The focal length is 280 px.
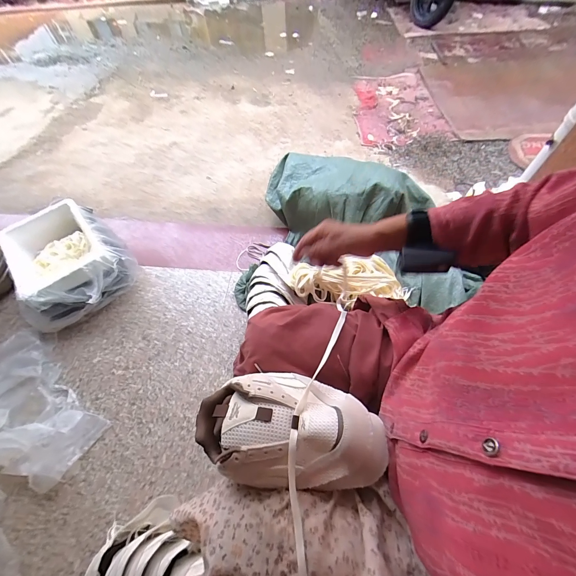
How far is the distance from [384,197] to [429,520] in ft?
2.551

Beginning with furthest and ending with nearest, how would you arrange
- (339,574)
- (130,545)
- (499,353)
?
(130,545), (339,574), (499,353)

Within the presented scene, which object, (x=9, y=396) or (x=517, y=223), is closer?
(x=517, y=223)

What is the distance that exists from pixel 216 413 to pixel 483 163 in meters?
1.769

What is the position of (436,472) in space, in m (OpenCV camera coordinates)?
(0.128, 0.159, 0.245)

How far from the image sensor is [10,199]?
4.332 feet

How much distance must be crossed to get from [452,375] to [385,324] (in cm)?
16.7

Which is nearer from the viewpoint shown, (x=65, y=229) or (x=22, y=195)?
(x=65, y=229)

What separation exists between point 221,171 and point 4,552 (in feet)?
4.720

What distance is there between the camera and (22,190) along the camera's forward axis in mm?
1335

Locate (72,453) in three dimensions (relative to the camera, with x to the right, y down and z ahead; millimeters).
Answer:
(-548, 421, 727)

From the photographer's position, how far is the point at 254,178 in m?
1.402

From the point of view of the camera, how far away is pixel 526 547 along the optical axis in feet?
0.566

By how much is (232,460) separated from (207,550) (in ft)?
0.335

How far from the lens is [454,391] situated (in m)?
0.241

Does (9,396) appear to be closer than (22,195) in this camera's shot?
Yes

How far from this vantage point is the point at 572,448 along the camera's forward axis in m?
0.156

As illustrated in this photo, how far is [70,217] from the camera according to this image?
1.017 metres

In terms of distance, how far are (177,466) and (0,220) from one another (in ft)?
4.414

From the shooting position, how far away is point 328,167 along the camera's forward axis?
97.1 cm

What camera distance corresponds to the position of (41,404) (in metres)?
0.801

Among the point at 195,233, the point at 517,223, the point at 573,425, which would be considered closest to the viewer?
the point at 573,425

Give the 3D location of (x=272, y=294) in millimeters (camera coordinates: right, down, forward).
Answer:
(-43, 20, 799)
